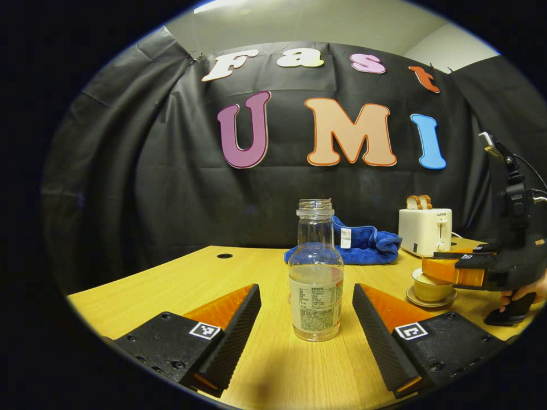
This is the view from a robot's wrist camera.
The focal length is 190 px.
Q: Does point column 177, row 139 lie beyond 46 inches of the camera?
a: No b: Yes
A: a: No
Q: Need depth of point column 219, row 230 from the camera.
a: 4 inches b: 27 inches c: 8 inches d: 14 inches
A: b: 27 inches
Q: Which has the larger depth value, point column 293, row 101 or point column 282, row 294?
a: point column 282, row 294 b: point column 293, row 101
A: b: point column 293, row 101
Q: Quick one: depth of point column 190, row 161?
a: 128 inches b: 76 inches c: 45 inches d: 27 inches
A: d: 27 inches
Q: Could you estimate how far point column 288, row 160 is from the camera?
a: 24 inches b: 41 inches c: 70 inches d: 119 inches
A: a: 24 inches
Q: What distance separates point column 384, row 114 from the camera?
a: 21 inches b: 74 inches c: 141 inches d: 39 inches
A: a: 21 inches
